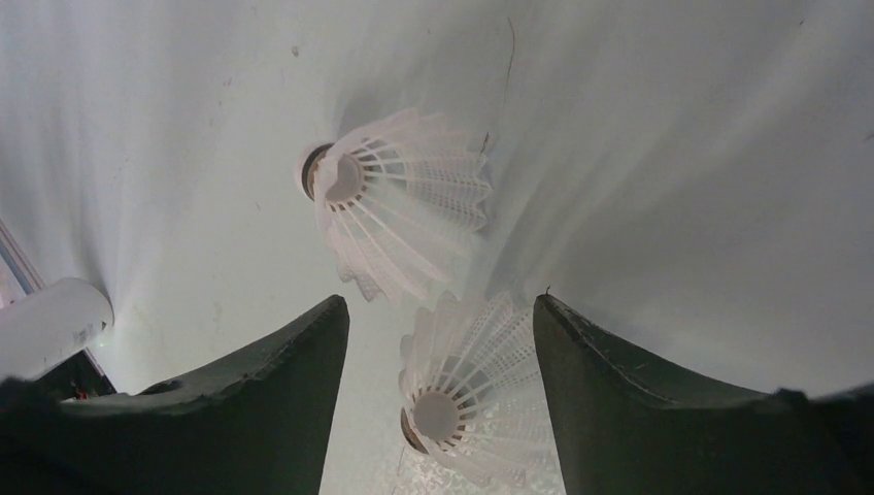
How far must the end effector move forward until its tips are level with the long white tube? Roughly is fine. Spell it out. Twelve centimetres.
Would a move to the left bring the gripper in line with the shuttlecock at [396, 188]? Yes.
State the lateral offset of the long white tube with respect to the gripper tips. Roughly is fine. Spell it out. Left: thirty-four centimetres.
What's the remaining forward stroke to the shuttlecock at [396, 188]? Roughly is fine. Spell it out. Five centimetres.
